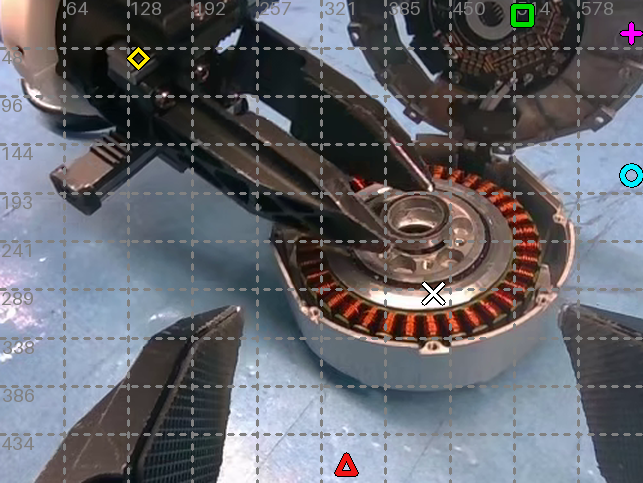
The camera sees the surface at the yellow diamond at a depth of 141mm.
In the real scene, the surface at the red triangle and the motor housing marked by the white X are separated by 57mm, point to point.
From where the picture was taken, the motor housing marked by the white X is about 151mm away.
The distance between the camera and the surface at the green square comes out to 149mm.
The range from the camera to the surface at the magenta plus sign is 132mm.
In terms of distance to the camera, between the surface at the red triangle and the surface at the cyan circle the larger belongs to the surface at the cyan circle.
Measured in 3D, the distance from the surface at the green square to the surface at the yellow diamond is 110mm.
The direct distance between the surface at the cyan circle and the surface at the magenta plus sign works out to 96mm.
